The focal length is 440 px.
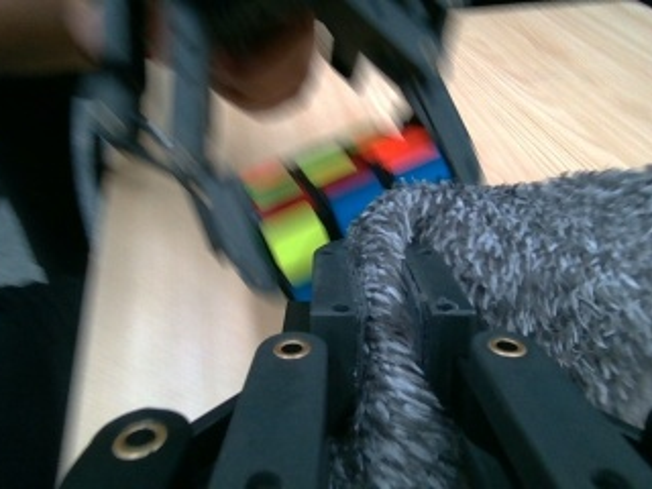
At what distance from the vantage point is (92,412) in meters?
0.191

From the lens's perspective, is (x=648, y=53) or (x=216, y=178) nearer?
(x=216, y=178)

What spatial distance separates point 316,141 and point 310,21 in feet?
0.549

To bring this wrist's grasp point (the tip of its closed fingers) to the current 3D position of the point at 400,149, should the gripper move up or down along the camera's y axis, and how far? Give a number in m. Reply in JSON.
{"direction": "up", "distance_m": 0.035}

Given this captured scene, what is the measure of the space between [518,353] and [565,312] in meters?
0.024

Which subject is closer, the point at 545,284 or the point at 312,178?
the point at 545,284

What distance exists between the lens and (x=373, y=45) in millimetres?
139

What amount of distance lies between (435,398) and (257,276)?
2.36 inches

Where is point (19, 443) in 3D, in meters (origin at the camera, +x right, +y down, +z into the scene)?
(-0.157, 0.102, 0.229)

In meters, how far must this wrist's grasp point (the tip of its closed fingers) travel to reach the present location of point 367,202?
0.017

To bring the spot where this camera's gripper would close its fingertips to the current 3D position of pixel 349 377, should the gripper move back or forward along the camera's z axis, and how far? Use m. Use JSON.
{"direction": "back", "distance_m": 0.039}

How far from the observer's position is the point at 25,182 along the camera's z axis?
0.413 metres

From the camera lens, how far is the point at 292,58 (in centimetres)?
17.4

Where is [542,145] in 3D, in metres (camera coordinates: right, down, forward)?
(0.162, -0.074, 0.326)

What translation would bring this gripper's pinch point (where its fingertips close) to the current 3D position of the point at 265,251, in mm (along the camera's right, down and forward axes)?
(-27, -5, 7)

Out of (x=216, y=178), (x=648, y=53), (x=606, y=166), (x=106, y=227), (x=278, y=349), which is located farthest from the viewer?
(x=648, y=53)

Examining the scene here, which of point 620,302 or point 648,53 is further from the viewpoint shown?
point 648,53

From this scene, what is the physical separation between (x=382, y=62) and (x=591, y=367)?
107 mm

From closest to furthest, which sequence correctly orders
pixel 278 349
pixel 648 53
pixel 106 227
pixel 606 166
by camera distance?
pixel 278 349 → pixel 106 227 → pixel 606 166 → pixel 648 53

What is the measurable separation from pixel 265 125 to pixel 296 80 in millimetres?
164

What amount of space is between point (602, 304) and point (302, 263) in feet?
0.224

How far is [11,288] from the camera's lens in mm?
332

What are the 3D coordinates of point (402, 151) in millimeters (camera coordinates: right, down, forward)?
(23, -28, 135)

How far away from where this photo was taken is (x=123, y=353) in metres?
0.211

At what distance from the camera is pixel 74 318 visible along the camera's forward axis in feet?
1.003

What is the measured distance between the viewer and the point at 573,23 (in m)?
0.485

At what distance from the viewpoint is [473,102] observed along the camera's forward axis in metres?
0.369
